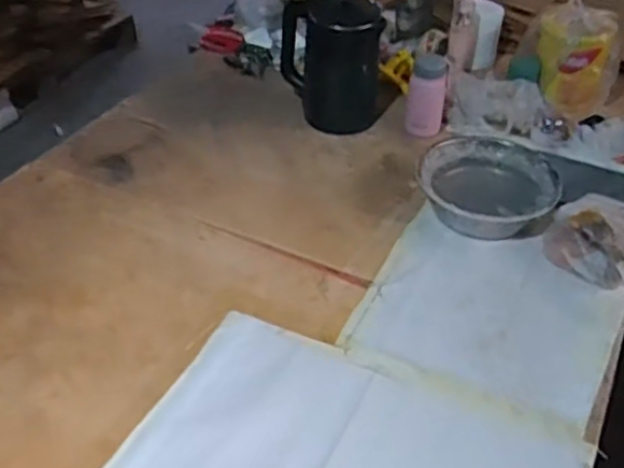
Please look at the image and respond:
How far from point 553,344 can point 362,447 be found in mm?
324

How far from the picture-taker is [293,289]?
102.7 centimetres

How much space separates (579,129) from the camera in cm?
133.0

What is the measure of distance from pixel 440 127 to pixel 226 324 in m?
0.64

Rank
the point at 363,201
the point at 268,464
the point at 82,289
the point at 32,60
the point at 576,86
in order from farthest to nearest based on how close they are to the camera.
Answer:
the point at 32,60, the point at 576,86, the point at 363,201, the point at 82,289, the point at 268,464

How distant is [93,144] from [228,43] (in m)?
0.49

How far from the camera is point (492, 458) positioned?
2.637 feet

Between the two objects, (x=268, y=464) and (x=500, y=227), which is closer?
(x=268, y=464)

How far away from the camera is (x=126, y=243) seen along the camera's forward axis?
3.598ft

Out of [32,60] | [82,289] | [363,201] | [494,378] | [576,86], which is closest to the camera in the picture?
[494,378]

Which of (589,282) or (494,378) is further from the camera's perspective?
(589,282)

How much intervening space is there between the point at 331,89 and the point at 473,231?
0.40 m

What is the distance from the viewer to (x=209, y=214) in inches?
45.99

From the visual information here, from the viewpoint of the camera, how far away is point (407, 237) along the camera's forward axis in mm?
1121

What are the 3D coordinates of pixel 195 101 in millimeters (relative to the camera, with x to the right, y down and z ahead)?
(-233, -264, 1419)

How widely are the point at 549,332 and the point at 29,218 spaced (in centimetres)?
81.9

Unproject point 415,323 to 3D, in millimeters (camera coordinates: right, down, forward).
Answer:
(147, 127, 980)

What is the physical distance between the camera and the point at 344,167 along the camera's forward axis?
128.7 cm

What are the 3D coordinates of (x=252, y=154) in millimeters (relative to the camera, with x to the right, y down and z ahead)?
(-109, -146, 1293)

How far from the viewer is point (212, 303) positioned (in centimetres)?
100.7

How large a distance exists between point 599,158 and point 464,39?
1.348 ft

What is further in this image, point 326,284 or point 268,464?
point 326,284

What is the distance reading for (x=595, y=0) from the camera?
76.58 inches
